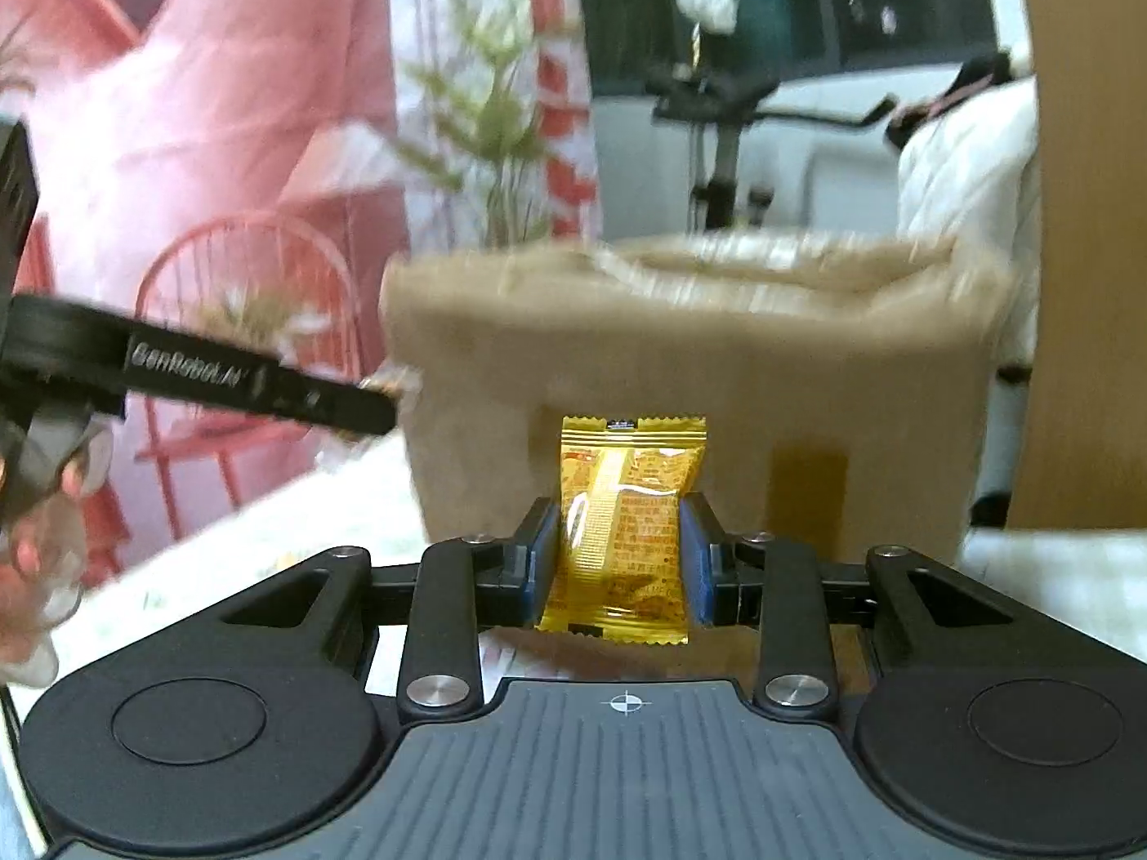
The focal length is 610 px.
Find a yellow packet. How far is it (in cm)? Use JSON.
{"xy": [617, 585], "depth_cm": 12.9}
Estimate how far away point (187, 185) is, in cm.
80.2
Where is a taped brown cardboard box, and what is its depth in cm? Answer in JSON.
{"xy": [835, 363], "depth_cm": 20.7}
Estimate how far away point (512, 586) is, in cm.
9.2
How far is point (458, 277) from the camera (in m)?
0.305
